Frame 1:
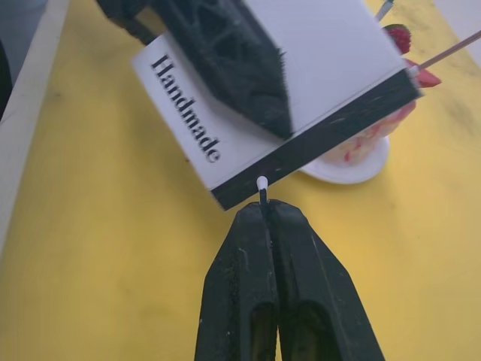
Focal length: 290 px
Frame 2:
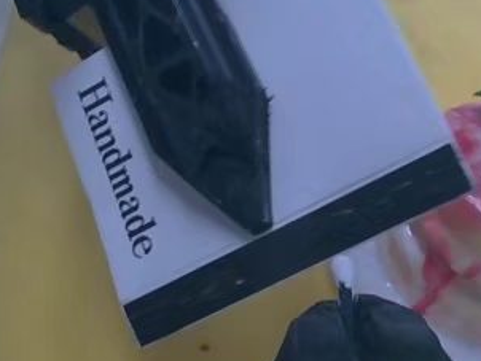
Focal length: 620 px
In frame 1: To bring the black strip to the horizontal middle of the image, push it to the left.
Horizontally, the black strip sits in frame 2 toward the right.
